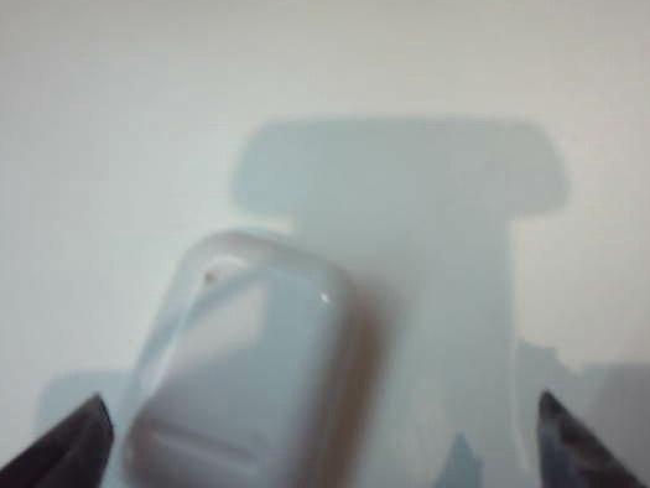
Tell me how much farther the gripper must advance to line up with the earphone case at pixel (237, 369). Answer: 1.6 cm in the pointing direction.
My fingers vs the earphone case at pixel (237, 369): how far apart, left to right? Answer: My estimate is 1.9 cm left.
